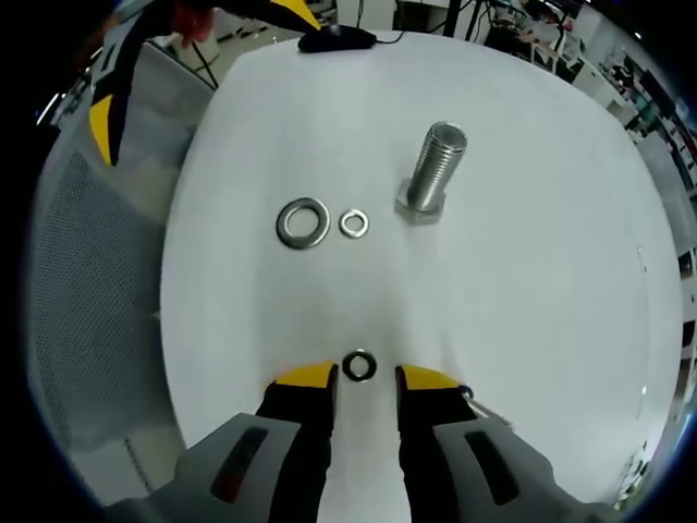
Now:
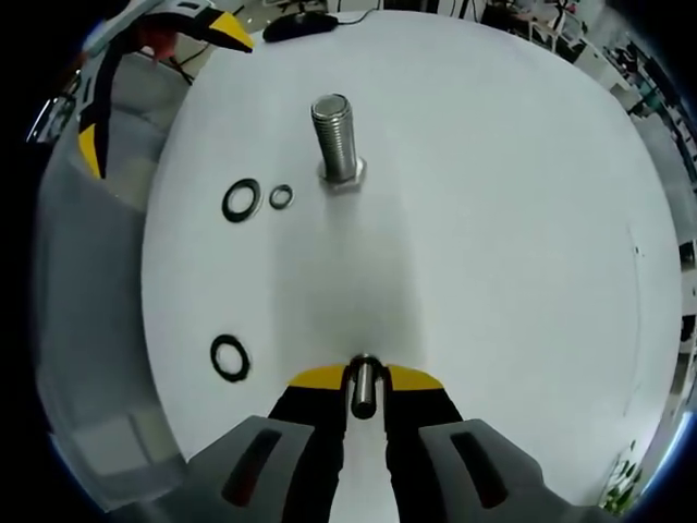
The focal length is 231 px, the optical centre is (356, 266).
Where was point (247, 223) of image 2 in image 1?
[310, 251]
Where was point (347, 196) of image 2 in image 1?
[426, 227]
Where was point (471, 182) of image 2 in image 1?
[524, 217]
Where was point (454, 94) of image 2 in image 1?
[498, 127]
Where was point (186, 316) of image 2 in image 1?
[228, 356]
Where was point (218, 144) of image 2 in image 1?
[260, 155]
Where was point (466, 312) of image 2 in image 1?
[528, 337]
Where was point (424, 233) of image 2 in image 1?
[494, 267]
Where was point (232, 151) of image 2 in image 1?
[281, 165]
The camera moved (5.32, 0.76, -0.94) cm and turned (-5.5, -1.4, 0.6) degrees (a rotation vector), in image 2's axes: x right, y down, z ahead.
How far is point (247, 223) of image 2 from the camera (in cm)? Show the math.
Same point in image 1: (310, 251)
Lens distortion: too large to triangulate
Depth ≈ 15.1 cm
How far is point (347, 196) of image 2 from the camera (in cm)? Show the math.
Same point in image 1: (426, 227)
Lens distortion: small
With the camera's turn undone = (426, 227) rotated by (5.5, 1.4, -0.6) degrees = (433, 203)
Parallax in x = 433 - 347 = 86 px
Pixels from centre = 433 - 356 = 77 px
Depth = (focal length × move right - pixels from centre × move ahead) / parallax = (231 × 5.32 - 77 × (-0.94)) / 86 = (1228.92 - (-72.38)) / 86 = 1301.3 / 86 = 15.1 cm
